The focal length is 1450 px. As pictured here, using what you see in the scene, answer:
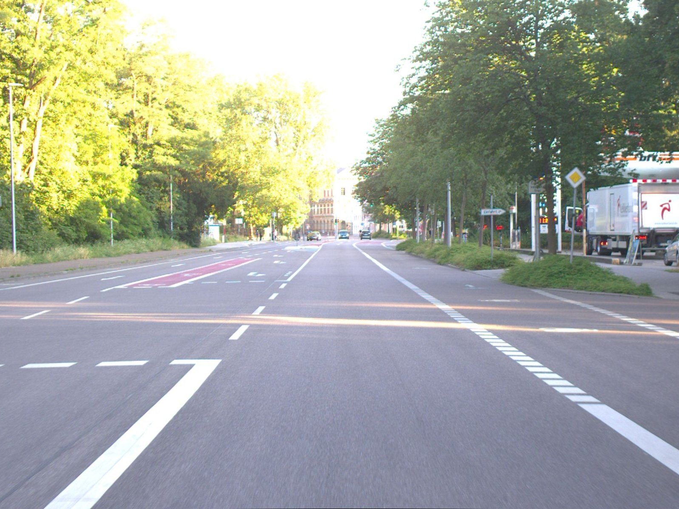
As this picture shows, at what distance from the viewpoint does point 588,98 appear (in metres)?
40.6

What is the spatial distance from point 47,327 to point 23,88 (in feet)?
187

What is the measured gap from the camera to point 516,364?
16.5 m

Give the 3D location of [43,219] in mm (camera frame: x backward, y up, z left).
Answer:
(-73986, 1780, 15013)

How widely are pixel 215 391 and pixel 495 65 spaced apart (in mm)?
25502

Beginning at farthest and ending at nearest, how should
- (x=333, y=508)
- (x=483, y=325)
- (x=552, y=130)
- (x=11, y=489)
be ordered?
(x=552, y=130) → (x=483, y=325) → (x=11, y=489) → (x=333, y=508)

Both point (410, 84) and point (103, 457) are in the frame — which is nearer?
point (103, 457)

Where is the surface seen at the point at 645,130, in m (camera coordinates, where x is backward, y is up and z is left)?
(-41.67, 3.52, -8.78)

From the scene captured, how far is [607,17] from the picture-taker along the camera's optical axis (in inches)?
1568

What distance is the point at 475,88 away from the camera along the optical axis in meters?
37.6

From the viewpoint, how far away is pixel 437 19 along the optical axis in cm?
4082

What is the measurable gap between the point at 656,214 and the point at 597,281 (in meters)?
35.0

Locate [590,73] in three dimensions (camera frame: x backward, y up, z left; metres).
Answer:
(-38.54, 4.77, -6.66)

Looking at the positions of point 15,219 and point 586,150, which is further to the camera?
point 15,219

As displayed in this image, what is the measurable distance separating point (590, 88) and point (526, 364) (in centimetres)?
2640

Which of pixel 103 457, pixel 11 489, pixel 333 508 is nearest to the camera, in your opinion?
pixel 333 508

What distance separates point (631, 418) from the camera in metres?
11.9

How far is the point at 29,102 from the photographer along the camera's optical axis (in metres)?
78.1

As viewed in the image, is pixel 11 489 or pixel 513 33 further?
pixel 513 33

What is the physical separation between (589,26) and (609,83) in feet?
5.41

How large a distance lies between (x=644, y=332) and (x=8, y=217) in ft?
165

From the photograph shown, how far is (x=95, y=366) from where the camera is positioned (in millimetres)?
16256

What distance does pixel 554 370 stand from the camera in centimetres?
1596
